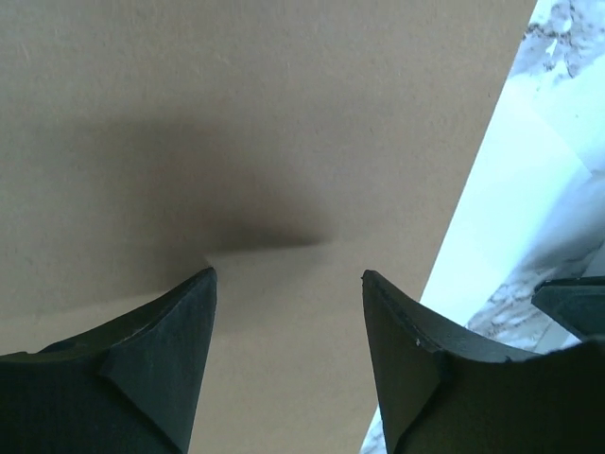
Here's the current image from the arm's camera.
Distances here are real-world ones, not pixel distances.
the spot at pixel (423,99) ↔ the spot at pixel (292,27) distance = 6.0 centimetres.
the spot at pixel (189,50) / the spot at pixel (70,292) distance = 9.7 centimetres.
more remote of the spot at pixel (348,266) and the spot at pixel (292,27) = The spot at pixel (348,266).
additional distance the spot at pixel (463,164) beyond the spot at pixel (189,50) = 5.9 centimetres.
